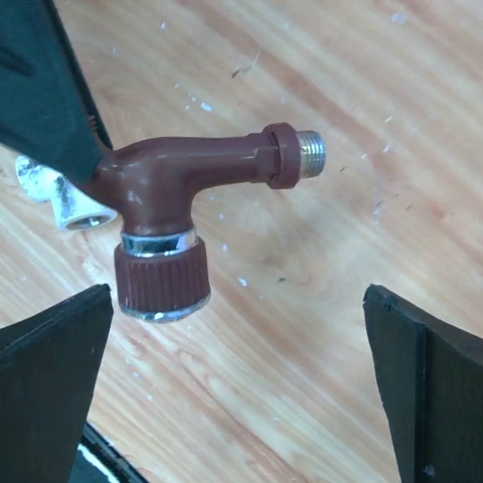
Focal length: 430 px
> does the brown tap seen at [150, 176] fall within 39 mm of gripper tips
no
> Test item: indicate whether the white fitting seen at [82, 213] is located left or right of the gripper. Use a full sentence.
For alignment with the white fitting seen at [82, 213], the direction of travel is left.
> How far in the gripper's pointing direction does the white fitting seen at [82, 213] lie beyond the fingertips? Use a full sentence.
In the gripper's forward direction, the gap from the tips to the white fitting seen at [82, 213] measures 99 mm.
